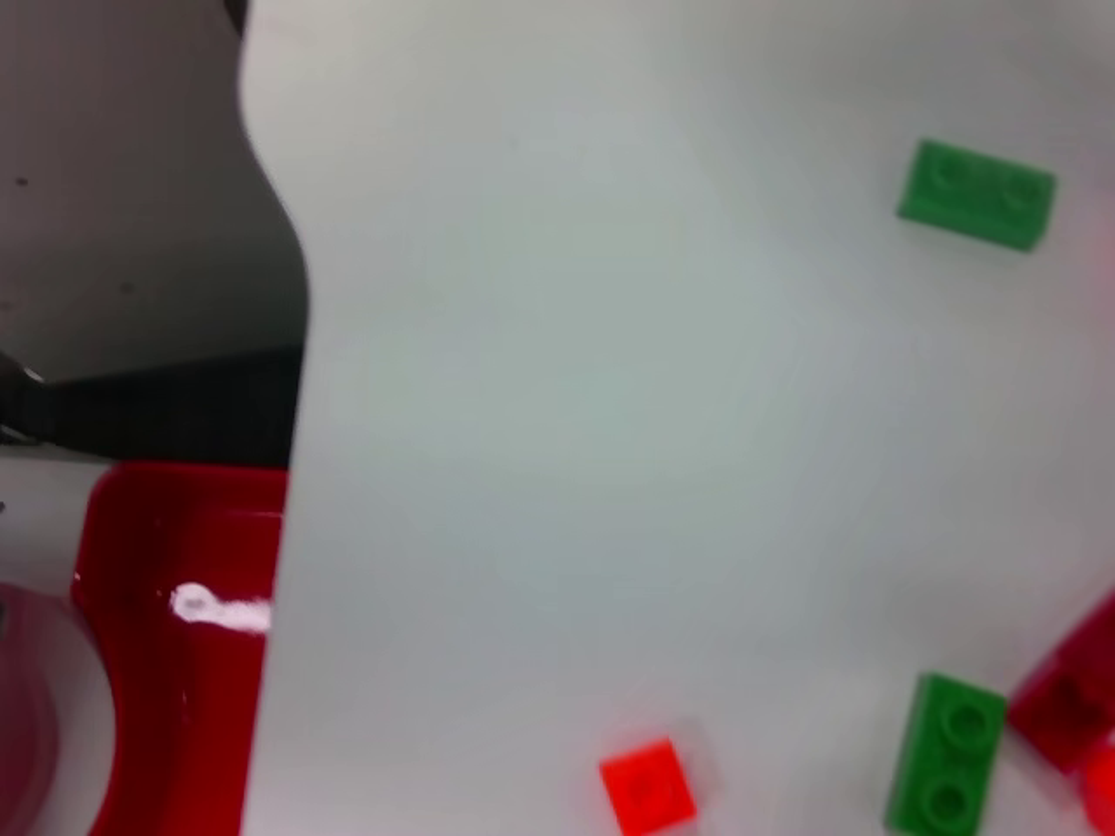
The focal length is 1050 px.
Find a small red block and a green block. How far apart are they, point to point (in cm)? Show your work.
Small red block: at (645, 782), depth ≈ 21.1 cm
Green block: at (969, 192), depth ≈ 23.7 cm
Offset across the image ≈ 14.4 cm
Depth offset = 23.7 - 21.1 = 2.6 cm
Total distance = √(offset across the image² + depth offset²) = √(14.4² + 2.6²) = 14.6 cm
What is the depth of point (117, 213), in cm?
71.3
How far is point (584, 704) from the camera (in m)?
0.22
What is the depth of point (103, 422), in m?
0.94
